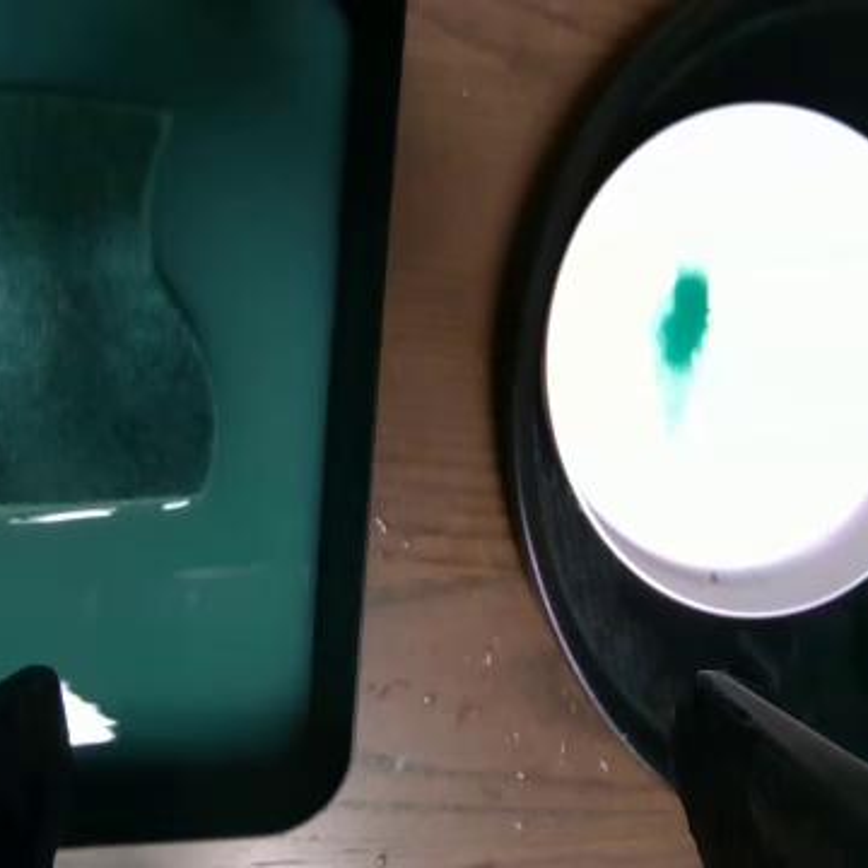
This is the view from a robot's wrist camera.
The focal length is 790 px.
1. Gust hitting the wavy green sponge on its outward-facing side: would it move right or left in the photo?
right
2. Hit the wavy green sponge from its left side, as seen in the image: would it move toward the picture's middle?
yes
